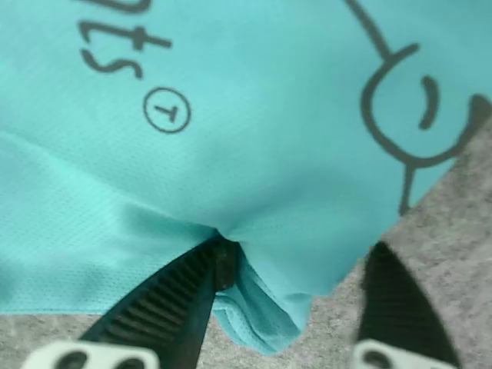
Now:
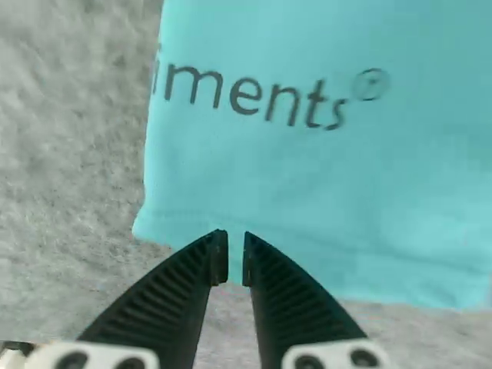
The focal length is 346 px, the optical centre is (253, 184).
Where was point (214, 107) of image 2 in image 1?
out of view
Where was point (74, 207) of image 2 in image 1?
out of view
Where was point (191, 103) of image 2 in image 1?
out of view
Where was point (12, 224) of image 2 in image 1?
out of view
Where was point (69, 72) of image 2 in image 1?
out of view
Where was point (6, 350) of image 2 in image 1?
out of view
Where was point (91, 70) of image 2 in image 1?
out of view
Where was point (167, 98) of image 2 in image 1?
out of view
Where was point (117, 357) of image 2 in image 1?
on the gripper
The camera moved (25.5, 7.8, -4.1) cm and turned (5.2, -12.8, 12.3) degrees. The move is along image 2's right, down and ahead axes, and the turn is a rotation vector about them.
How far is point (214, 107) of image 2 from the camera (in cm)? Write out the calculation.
In image 1: out of view, so can't triangulate
Depth ≈ 12.9 cm
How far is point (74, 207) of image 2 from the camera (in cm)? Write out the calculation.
In image 1: out of view, so can't triangulate
Depth ≈ 18.1 cm
